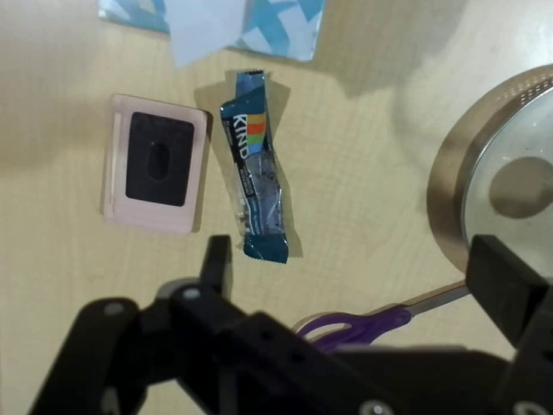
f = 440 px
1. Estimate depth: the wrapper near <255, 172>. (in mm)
Its depth is about 360 millimetres.
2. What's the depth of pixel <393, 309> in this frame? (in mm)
Approximately 428 millimetres.
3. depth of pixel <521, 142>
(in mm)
366 millimetres, roughly.
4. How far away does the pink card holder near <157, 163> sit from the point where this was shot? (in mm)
That's 370 millimetres.
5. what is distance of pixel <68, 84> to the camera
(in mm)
About 360 millimetres from the camera.
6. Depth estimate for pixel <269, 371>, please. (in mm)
Its depth is about 82 millimetres.
